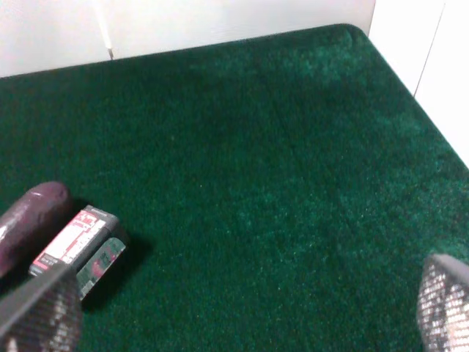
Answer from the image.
Q1. What lateral offset do the fingertips have to make up to be aligned with the eggplant at pixel 39,214?
a: 18.6 cm to the left
b: 18.6 cm to the right
A1. a

Q2. What lateral offset do the fingertips have to make up to be aligned with the green cloth at pixel 282,186?
a: 5.0 cm to the right
b: 5.0 cm to the left
A2. a

Q3. Would moving the gripper 20 cm in its pointing direction leave it still before the green cloth at pixel 282,186?
a: No
b: Yes
A3. b

